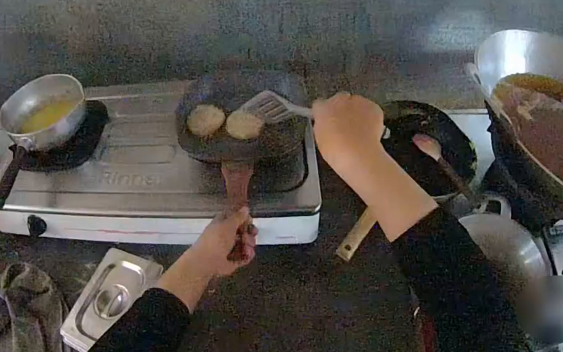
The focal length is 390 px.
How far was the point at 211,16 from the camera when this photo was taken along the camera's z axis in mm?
894

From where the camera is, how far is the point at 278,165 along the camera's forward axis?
2.330 feet

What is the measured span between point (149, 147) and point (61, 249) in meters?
0.286

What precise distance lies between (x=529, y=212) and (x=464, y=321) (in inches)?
10.72

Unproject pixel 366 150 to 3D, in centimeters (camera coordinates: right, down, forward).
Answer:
(9.1, -2.6, 40.7)

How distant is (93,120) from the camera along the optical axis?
2.468 feet

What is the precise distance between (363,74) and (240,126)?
0.487 metres

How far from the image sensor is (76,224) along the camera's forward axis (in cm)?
69.5

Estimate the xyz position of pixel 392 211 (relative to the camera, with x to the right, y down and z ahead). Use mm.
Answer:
(115, 38, 383)

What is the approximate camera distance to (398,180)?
1.282 feet

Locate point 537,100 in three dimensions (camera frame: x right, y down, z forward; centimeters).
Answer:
(61.8, -15.0, 75.4)

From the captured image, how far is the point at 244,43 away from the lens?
3.115ft

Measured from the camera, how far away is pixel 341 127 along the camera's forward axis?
1.391ft

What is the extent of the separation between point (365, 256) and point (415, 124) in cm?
43.5

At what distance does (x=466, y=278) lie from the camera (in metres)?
0.615

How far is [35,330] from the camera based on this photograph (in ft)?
1.865
